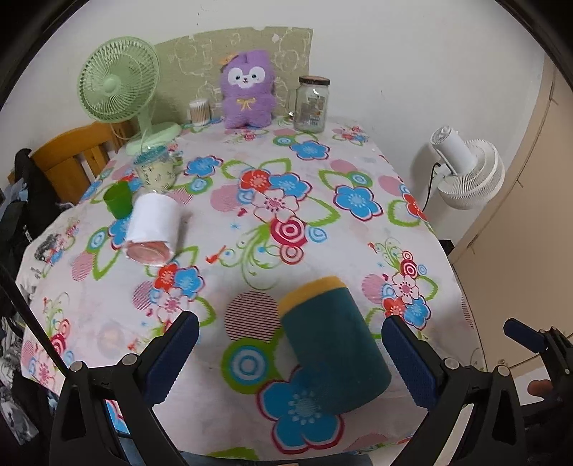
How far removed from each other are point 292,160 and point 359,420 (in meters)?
0.416

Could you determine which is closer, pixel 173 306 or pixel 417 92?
pixel 173 306

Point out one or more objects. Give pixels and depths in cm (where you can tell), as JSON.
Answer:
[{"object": "green cup", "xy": [118, 199], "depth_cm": 26.6}, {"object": "flowered tablecloth", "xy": [286, 200], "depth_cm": 32.4}, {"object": "white roll", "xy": [152, 229], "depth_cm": 21.0}, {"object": "dark teal cup", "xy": [332, 344], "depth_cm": 15.1}, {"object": "white fan", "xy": [465, 172], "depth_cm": 50.6}, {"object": "green fan", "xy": [119, 81]}]

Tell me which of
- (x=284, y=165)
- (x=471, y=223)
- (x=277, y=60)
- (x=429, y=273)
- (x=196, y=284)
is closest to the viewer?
(x=196, y=284)

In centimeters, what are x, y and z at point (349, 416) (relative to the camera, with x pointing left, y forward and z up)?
(-5.7, 15.6, -15.4)

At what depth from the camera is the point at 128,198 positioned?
0.285m

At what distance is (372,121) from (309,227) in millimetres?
556

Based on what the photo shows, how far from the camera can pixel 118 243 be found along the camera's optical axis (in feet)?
0.863

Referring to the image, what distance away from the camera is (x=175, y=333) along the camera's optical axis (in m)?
0.087

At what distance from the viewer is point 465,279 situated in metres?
1.043

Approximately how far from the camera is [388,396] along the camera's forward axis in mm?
166

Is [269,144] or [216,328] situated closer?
[216,328]

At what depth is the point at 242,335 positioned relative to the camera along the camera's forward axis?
204mm

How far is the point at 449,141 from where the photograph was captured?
0.462 m

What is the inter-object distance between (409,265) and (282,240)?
0.565 feet

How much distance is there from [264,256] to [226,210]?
0.324 ft

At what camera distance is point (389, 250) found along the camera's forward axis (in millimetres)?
277

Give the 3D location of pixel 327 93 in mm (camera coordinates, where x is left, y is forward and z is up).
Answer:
(-90, 411, 362)
